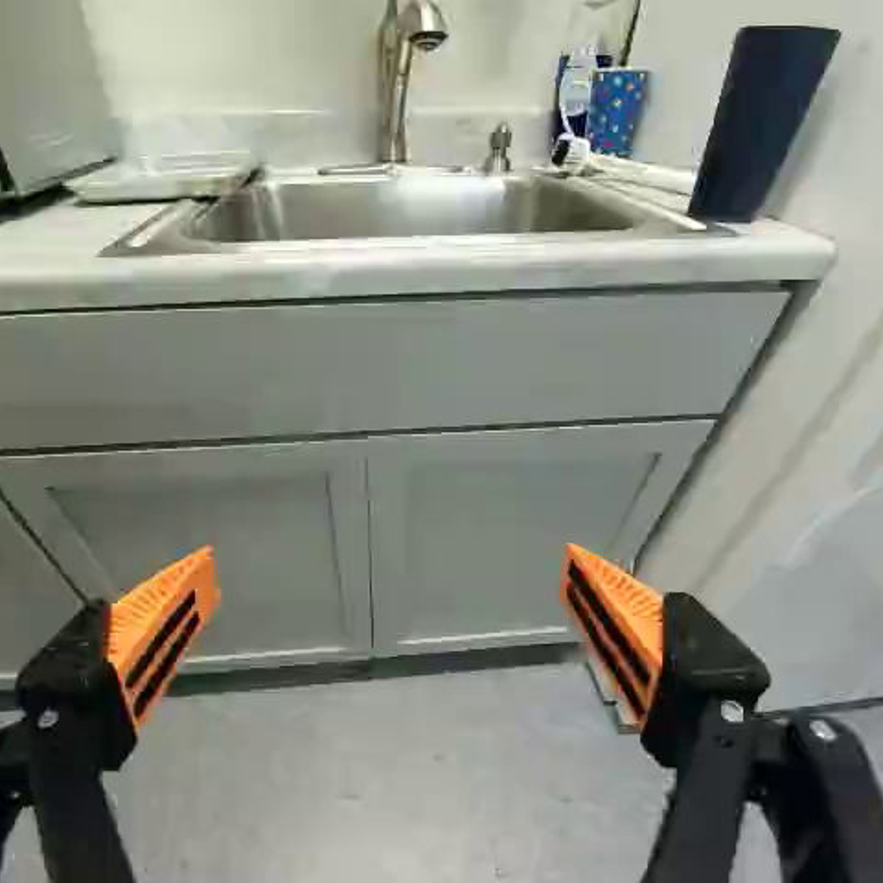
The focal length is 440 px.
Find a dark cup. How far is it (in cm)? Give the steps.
Pixel: (766, 127)
Endpoints: (717, 105), (796, 137)
Span in pixels = sqrt((796 - 717)^2 + (137 - 105)^2) = 85 px
Real span ≈ 8.2 cm
Distance = focal length * real span / span in pixels = 440 * 8.2 / 85 = 42.4 cm
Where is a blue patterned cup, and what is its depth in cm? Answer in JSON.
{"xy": [615, 116], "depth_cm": 70.0}
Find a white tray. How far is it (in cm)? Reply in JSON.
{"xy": [155, 184], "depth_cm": 59.4}
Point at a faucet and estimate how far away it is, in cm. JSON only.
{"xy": [394, 87], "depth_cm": 69.2}
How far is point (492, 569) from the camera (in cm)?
72.3
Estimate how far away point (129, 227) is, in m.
0.49
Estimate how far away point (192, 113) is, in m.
0.78
